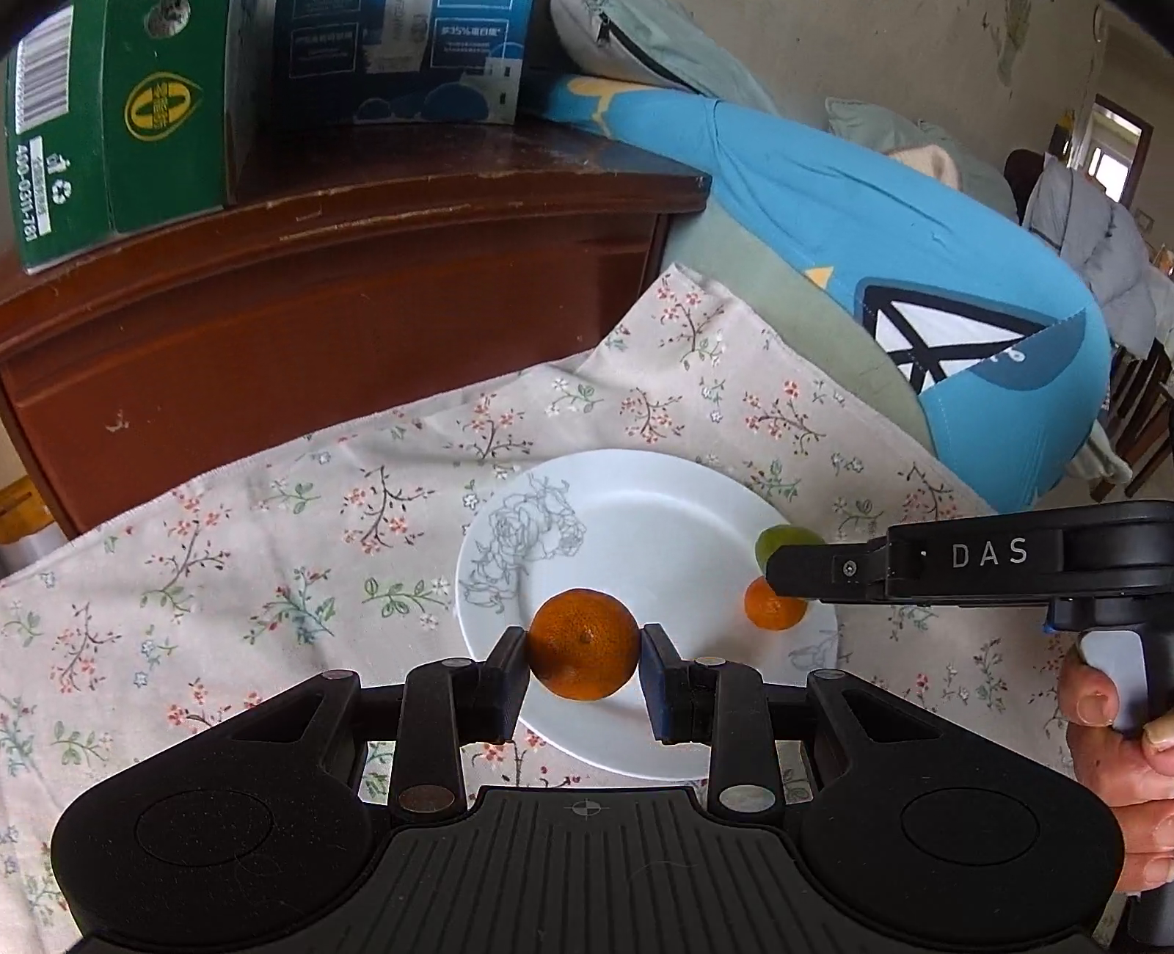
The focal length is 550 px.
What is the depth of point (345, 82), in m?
0.341
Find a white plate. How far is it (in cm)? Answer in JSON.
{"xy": [660, 514], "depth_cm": 33.1}
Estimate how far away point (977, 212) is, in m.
0.213
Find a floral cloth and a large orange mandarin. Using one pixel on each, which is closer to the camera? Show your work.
Floral cloth: pixel (308, 557), depth ≈ 26.8 cm
Large orange mandarin: pixel (582, 644), depth ≈ 13.8 cm
Compare the depths: 13.8 < 26.8
Closer: large orange mandarin
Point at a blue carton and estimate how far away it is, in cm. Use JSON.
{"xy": [396, 58], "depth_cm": 33.5}
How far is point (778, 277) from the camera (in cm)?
32.7
